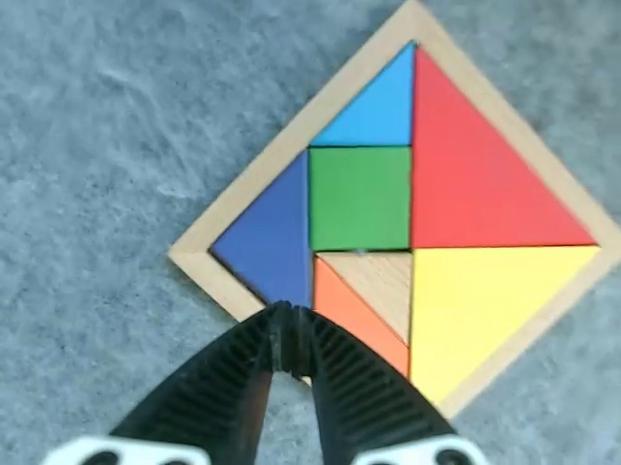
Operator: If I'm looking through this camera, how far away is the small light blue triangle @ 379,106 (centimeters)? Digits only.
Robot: 14.8
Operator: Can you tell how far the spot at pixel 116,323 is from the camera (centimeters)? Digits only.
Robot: 16.4
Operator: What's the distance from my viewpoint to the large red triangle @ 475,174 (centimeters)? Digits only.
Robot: 15.3
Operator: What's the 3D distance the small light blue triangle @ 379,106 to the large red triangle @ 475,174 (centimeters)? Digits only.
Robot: 4.1
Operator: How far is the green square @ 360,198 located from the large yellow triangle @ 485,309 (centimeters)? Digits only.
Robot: 6.1
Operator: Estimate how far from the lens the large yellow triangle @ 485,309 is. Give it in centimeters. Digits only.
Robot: 15.9
